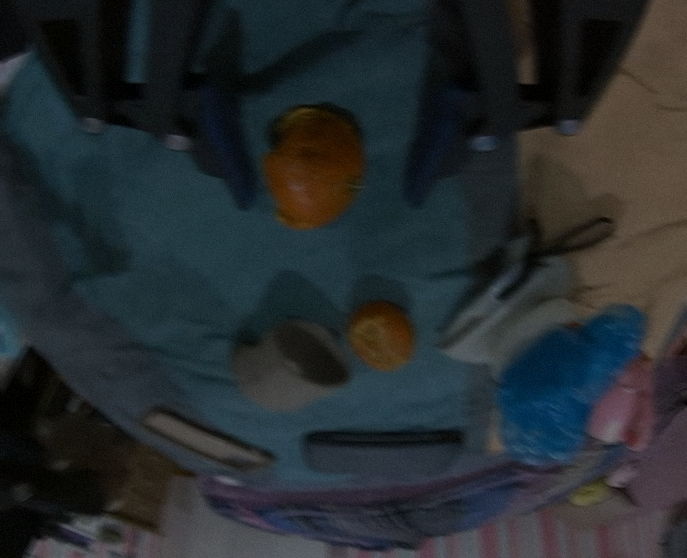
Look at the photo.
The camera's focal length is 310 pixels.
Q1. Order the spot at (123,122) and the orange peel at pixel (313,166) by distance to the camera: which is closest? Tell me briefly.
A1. The spot at (123,122), I think.

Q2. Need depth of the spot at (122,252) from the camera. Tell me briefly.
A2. Maybe 13.3 centimeters.

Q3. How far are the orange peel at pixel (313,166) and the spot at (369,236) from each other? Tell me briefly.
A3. roughly 5.1 centimeters

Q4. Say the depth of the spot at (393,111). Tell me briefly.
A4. Roughly 9.8 centimeters.

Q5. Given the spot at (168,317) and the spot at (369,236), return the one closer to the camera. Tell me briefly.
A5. The closer one is the spot at (369,236).

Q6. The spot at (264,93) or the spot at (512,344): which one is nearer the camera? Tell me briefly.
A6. The spot at (264,93) is in front.

